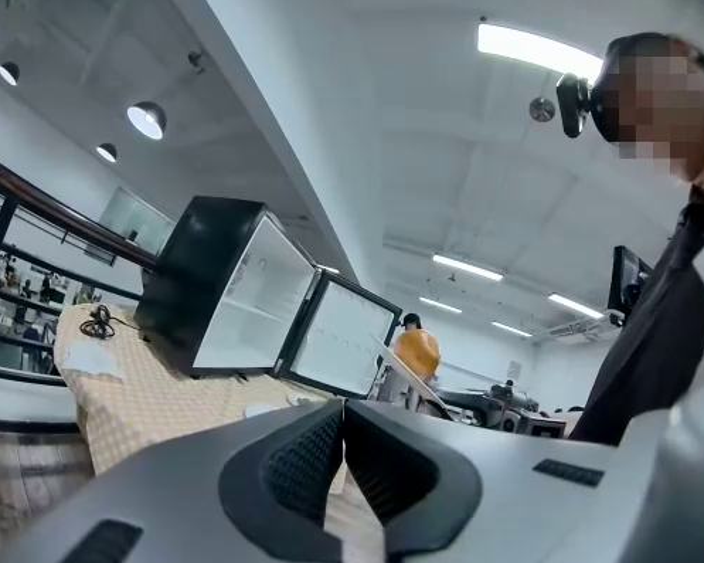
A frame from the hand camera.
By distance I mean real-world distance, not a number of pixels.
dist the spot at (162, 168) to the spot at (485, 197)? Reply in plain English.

About 588 centimetres apart.

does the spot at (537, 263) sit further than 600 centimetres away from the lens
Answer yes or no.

No.

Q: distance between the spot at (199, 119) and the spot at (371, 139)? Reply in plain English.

About 245 centimetres apart.

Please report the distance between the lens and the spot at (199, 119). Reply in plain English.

Close to 219 centimetres.

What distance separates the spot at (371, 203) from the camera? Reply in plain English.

344 centimetres or so.

